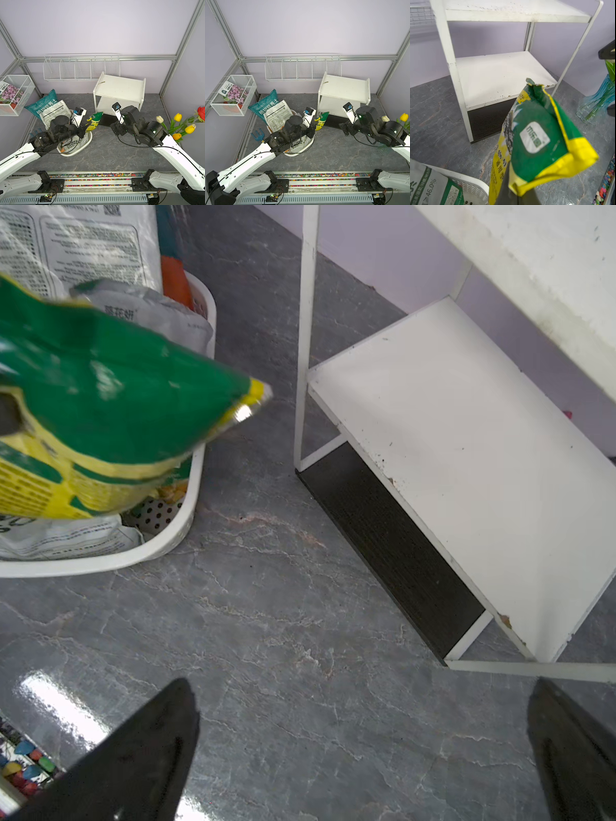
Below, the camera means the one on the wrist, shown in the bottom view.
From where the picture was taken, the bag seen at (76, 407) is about 12 cm away.
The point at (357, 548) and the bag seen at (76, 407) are 34 cm apart.
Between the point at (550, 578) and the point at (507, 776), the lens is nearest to the point at (550, 578).
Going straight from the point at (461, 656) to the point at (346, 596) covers 15 cm.
